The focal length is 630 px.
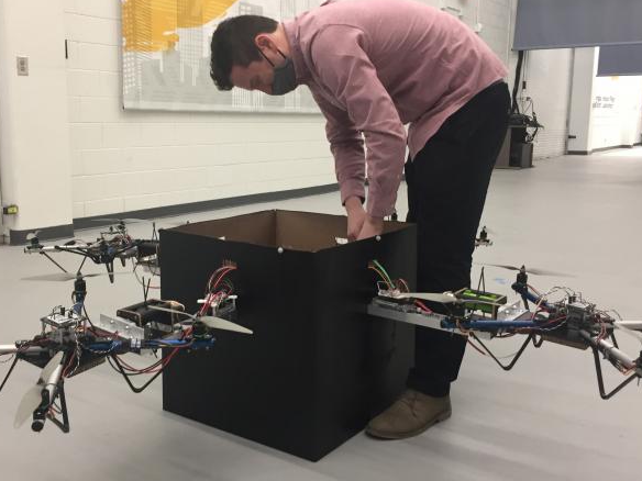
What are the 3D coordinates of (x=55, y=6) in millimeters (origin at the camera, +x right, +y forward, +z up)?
(-1521, 3543, 1346)

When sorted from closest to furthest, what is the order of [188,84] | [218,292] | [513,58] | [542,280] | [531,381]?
[218,292] < [531,381] < [542,280] < [188,84] < [513,58]

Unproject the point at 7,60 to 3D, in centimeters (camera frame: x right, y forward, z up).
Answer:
(-172, 339, 99)

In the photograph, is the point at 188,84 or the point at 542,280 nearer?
the point at 542,280

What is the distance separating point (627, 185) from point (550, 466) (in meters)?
6.82

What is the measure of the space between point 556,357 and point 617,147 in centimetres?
1519

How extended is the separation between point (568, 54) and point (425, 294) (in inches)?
503

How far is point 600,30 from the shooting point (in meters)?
9.00

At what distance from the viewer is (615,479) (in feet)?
4.53

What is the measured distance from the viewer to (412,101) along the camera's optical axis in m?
1.57

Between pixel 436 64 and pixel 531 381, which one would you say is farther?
pixel 531 381

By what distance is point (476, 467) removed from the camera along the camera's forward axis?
141 cm

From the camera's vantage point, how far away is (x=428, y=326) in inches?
57.1

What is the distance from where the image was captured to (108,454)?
140cm

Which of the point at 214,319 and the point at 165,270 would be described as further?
the point at 165,270

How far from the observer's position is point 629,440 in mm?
1556

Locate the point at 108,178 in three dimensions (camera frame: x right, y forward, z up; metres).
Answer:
(-1.41, 4.13, 0.41)

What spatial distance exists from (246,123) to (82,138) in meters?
1.59

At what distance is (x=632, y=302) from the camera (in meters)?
2.67

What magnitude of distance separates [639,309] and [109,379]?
6.66 feet

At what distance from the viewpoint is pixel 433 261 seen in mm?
1641

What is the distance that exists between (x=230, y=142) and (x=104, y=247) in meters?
3.28

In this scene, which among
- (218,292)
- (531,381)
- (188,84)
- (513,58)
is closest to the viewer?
(218,292)
